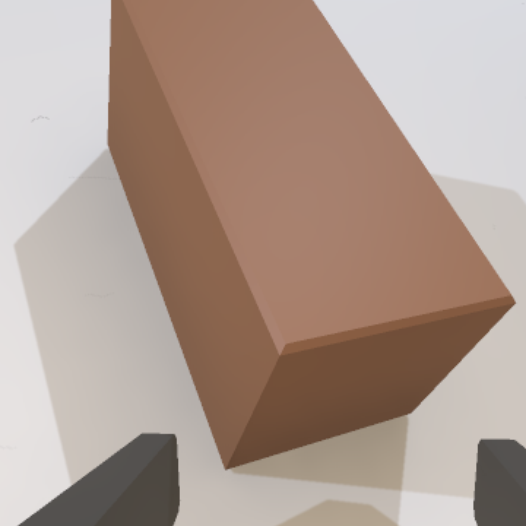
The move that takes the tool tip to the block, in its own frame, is 0 in left, 2 in up and 0 in forward.
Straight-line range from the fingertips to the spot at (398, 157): 3 in.
